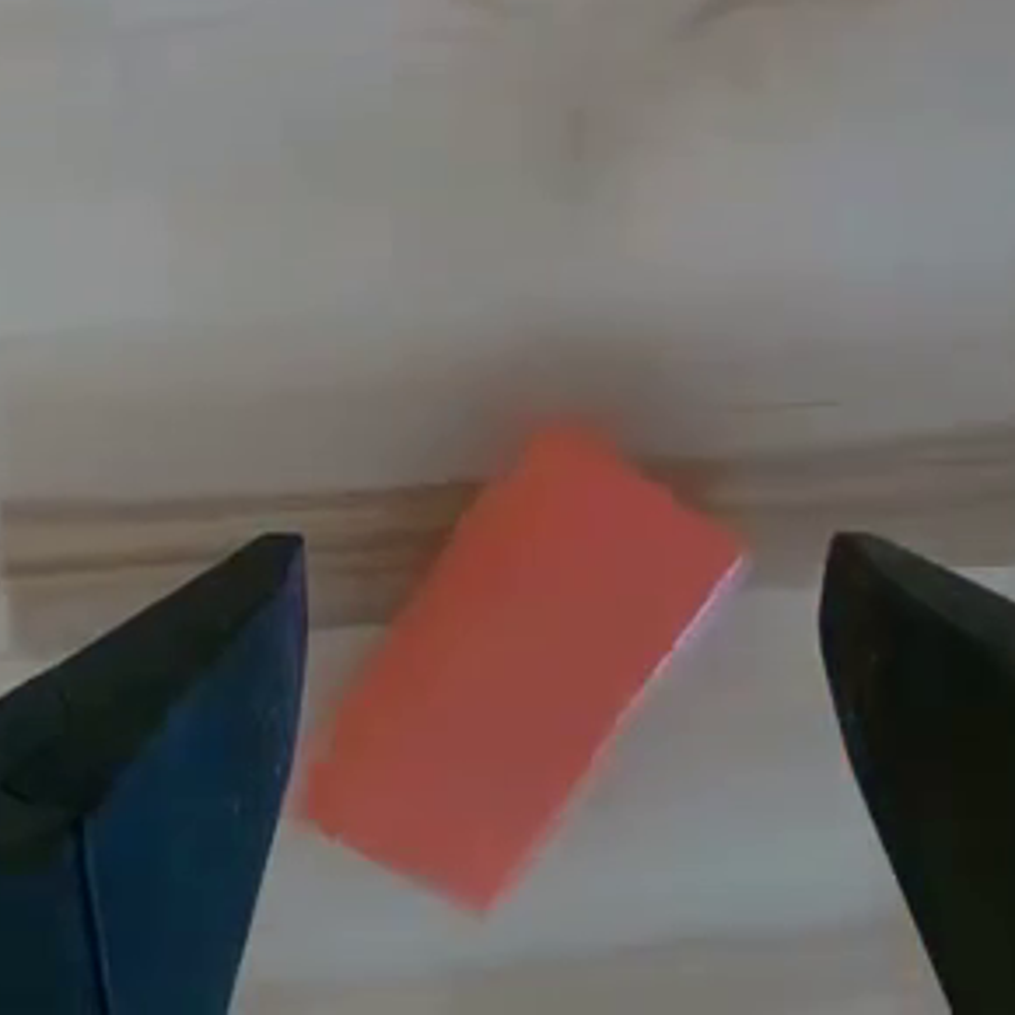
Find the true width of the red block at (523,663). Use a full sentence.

The breadth of the red block at (523,663) is about 3.2cm.

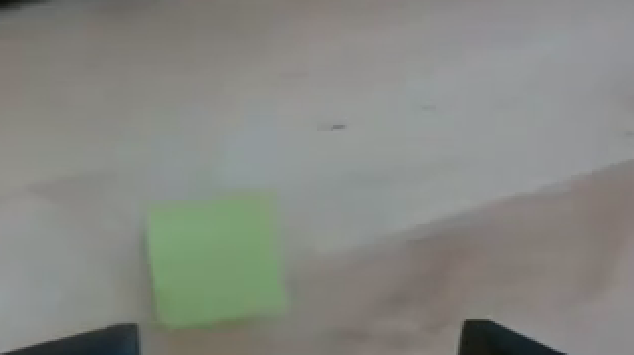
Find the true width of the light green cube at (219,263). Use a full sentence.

The breadth of the light green cube at (219,263) is about 3.2cm.

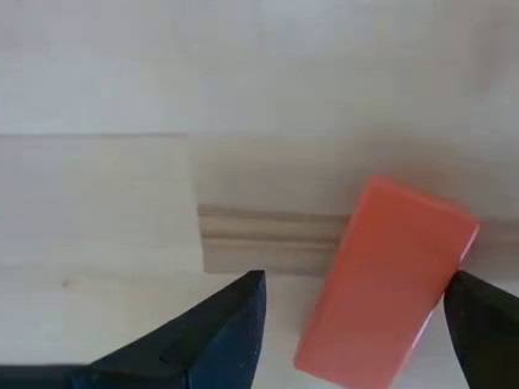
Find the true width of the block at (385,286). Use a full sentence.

The breadth of the block at (385,286) is about 3.0cm.

